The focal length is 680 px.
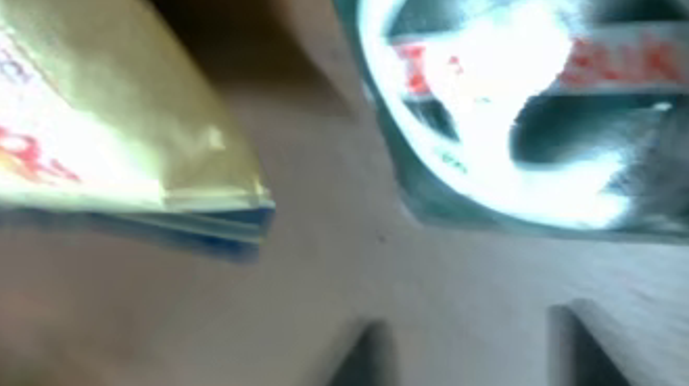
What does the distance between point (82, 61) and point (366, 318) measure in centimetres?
11.3

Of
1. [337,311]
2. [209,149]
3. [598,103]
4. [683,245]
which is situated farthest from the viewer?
[337,311]

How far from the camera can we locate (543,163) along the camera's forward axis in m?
0.104

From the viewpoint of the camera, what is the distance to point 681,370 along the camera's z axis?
0.149 meters

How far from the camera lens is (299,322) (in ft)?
0.768

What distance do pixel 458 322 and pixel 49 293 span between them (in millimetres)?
236

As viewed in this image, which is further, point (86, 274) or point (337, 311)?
point (86, 274)

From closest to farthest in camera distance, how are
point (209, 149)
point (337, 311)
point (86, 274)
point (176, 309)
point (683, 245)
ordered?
1. point (683, 245)
2. point (209, 149)
3. point (337, 311)
4. point (176, 309)
5. point (86, 274)

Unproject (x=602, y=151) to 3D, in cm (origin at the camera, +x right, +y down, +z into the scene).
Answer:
(3.8, -0.6, 9.7)

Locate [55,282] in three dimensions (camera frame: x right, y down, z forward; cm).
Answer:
(-12.9, 3.9, 33.9)

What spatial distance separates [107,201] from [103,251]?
13.7 centimetres

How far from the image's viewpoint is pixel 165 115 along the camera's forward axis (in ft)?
0.482

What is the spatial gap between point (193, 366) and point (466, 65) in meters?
0.241

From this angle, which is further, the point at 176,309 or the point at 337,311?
the point at 176,309

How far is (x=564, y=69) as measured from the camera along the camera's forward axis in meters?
0.092

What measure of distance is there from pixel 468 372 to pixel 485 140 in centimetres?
10.9

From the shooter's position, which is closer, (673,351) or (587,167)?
(587,167)

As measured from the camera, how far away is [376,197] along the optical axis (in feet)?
0.563

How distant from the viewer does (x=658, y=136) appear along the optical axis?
0.091 metres

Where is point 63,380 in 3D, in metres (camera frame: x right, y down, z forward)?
(-0.159, 0.107, 0.435)

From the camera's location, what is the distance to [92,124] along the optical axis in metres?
0.140

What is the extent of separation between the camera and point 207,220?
16.5 cm

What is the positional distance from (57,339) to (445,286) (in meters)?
0.277
